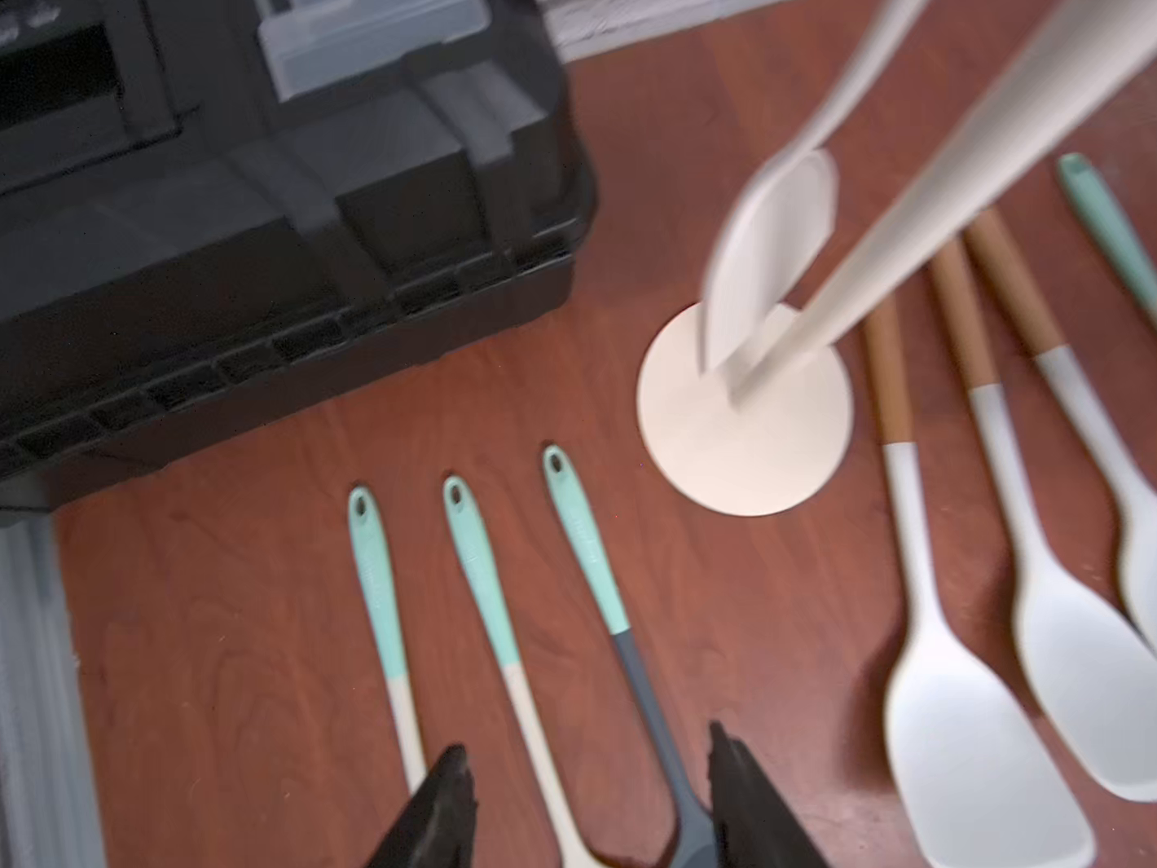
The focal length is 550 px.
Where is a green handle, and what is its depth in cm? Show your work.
Position in the image: (1094, 203)
Edge pixels: (1064, 156), (1155, 301)
Size in the image = sqrt((1155 - 1064)**2 + (301 - 156)**2) = 171 px
Physical size ~ 11.4 cm
Distance = focal length * physical size / size in the image = 550 * 11.4 / 171 = 36.7 cm
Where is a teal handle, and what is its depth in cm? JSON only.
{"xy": [573, 508], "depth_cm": 34.7}
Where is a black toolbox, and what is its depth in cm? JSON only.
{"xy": [133, 251], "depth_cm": 19.8}
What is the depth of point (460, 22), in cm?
20.0
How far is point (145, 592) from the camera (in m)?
0.351
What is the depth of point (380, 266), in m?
0.239
